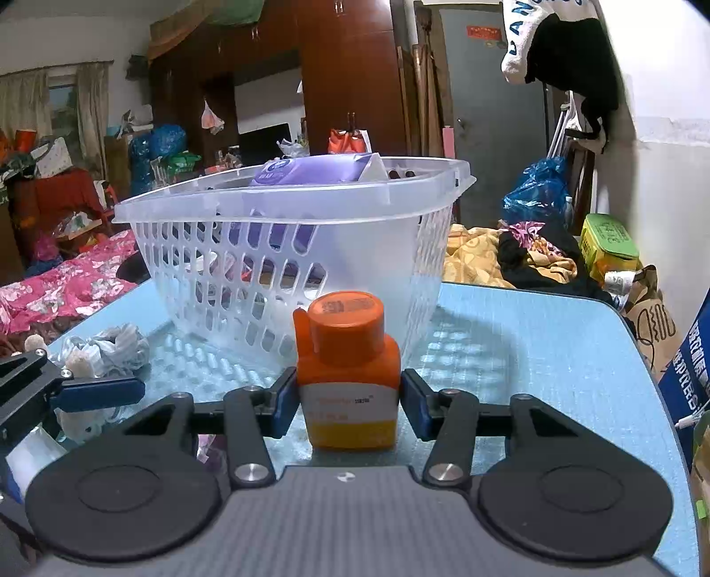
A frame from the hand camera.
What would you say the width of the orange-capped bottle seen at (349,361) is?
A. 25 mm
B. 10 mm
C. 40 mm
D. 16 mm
C
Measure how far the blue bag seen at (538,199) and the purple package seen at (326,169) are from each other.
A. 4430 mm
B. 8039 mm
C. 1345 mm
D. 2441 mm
C
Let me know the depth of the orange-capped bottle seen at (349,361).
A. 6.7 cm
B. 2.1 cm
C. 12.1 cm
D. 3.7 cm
C
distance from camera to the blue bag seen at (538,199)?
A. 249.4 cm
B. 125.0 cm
B
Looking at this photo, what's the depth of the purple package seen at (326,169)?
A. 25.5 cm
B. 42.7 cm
A
